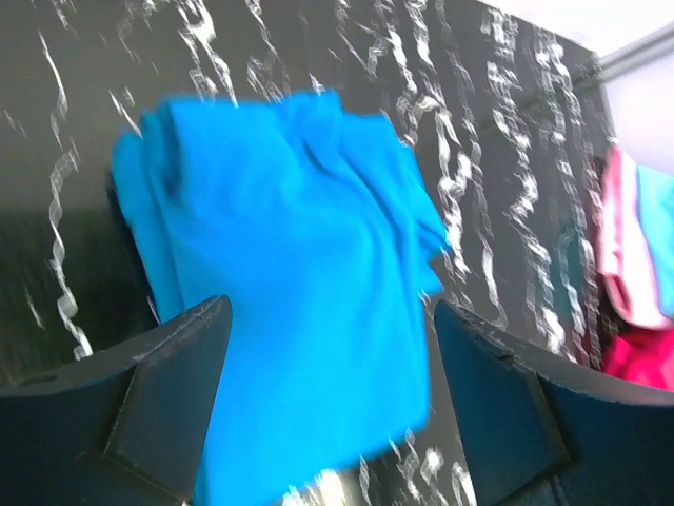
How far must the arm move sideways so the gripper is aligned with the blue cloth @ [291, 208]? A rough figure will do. Left 1 inch
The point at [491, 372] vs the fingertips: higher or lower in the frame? Lower
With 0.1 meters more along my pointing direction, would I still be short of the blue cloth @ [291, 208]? No
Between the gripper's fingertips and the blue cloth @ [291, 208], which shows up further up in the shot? The blue cloth @ [291, 208]
